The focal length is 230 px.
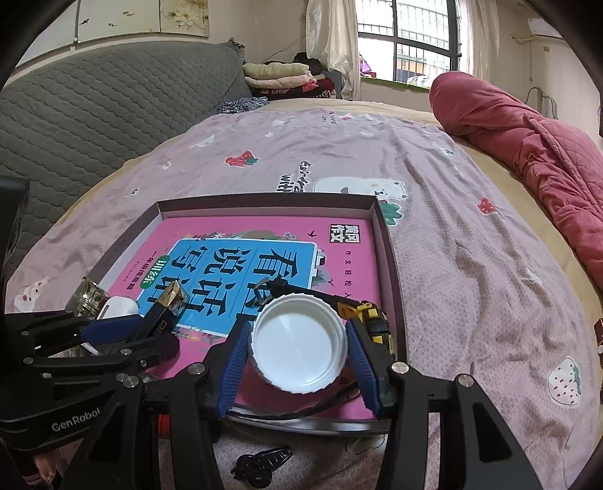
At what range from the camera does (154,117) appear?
2.219 feet

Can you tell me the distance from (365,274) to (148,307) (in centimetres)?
20.1

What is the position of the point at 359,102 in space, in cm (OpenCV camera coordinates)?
(40.1, -107.4, 122.8)

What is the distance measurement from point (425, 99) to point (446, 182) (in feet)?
8.668

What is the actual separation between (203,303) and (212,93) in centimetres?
136.1

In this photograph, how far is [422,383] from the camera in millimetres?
65

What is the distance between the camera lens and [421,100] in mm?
1909

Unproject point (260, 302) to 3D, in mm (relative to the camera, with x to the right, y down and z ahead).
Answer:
(-30, 30, 178)

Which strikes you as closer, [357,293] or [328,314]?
[328,314]

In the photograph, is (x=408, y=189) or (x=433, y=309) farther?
(x=408, y=189)

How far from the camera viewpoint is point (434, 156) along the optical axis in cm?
42.6

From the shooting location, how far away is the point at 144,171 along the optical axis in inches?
18.48

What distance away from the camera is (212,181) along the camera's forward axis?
0.381m

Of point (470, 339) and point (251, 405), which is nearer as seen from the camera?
point (251, 405)

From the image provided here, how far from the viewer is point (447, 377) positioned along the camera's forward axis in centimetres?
12.3

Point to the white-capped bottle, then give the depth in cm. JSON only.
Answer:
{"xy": [300, 349], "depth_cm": 11.0}

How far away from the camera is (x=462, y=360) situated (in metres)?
0.133

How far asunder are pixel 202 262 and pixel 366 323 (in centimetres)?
17.2
